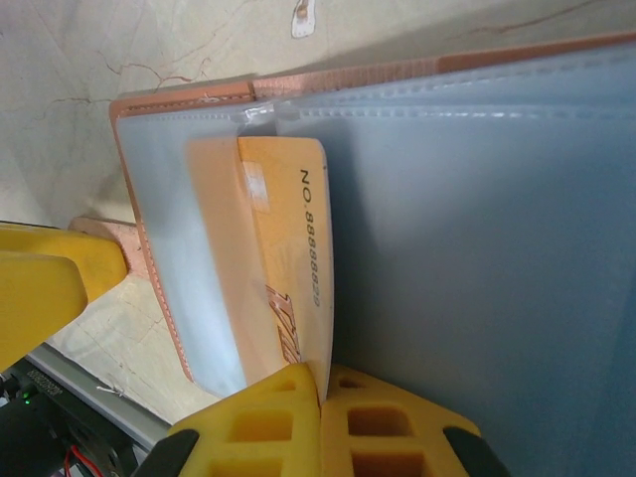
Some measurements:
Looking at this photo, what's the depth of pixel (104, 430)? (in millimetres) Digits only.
239
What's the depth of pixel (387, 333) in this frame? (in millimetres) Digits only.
82
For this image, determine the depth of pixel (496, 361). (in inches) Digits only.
2.8
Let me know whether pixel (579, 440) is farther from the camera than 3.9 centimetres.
Yes
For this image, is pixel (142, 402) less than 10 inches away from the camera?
Yes
